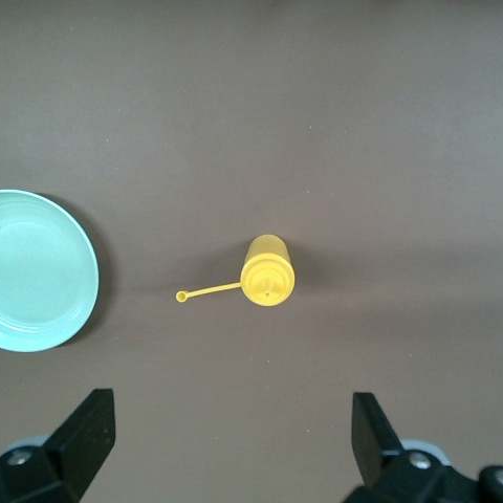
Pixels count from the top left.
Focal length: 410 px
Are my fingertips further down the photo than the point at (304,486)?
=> no
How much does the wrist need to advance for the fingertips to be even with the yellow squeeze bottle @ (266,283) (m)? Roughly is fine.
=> 0.18 m
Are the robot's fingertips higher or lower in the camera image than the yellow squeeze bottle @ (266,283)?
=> lower
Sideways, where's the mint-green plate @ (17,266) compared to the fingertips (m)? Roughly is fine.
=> left 0.29 m
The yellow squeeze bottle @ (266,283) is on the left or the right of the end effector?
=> right
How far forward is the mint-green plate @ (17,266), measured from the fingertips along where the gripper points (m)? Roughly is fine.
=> 0.34 m
